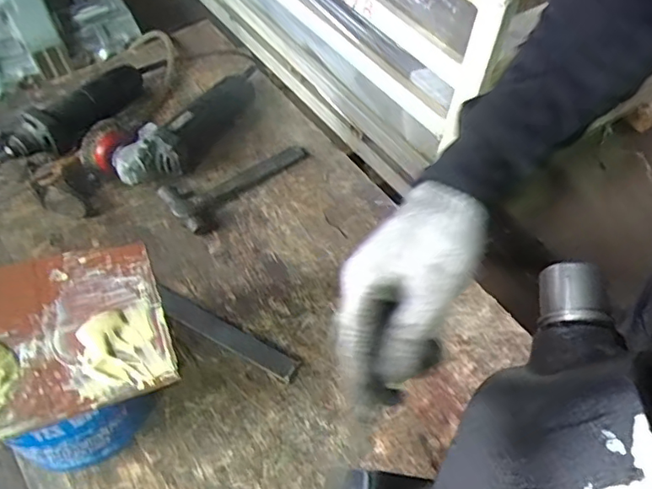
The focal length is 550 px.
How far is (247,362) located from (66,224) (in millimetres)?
363

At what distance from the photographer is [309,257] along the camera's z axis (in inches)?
30.21

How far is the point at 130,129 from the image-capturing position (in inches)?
35.66

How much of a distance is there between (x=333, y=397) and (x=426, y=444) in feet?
0.385

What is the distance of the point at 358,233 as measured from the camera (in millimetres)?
792

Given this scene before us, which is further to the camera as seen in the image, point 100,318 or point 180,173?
point 180,173

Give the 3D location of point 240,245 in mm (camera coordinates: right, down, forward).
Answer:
(-121, 2, 779)

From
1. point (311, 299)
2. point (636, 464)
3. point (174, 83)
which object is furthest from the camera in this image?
point (174, 83)

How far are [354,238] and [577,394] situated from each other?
45.8 centimetres

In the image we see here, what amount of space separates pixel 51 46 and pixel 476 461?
1855 millimetres

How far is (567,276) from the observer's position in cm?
41.8

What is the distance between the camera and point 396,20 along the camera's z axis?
1.093 m

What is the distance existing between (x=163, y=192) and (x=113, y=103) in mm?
372

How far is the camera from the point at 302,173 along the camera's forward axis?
0.867 meters

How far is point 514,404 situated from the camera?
386 mm

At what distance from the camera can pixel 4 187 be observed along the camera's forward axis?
0.889m

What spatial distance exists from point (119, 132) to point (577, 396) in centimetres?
75.1

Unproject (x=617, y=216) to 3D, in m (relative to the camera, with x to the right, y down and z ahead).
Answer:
(0.834, -0.081, 1.563)

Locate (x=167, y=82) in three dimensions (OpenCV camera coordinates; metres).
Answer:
(-0.303, -0.310, 1.043)

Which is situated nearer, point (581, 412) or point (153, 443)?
point (581, 412)

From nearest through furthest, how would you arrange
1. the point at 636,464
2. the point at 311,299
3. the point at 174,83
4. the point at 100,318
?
the point at 636,464 < the point at 100,318 < the point at 311,299 < the point at 174,83

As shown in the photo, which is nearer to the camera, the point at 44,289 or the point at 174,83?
the point at 44,289

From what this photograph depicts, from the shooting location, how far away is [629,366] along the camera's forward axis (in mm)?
352
